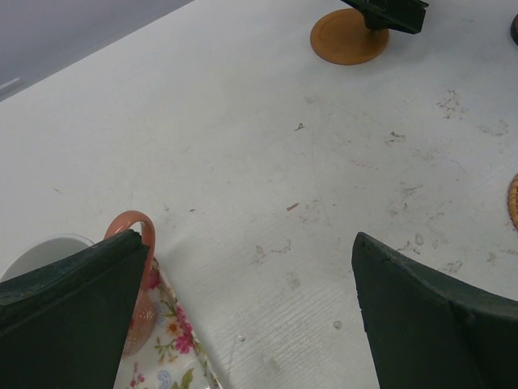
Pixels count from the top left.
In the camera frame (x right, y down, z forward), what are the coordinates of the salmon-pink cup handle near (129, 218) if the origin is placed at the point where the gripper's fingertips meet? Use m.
(-0.089, -0.003, 0.109)
